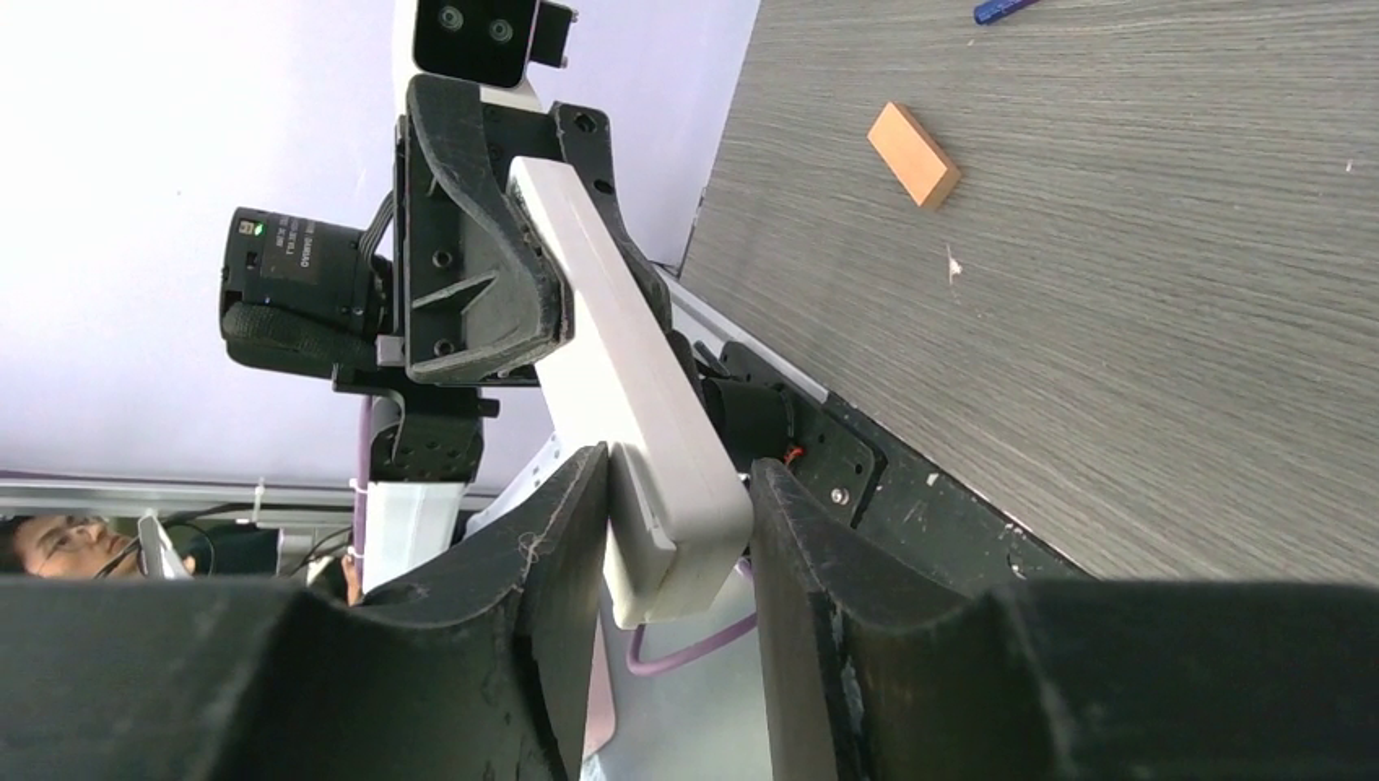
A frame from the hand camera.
<question>How far should the jaws open to grab the block? No need to be exact.</question>
<answer>~28 mm</answer>
<question>For this image, determine the depth of the block. No need to be exact.</question>
<answer>~392 mm</answer>
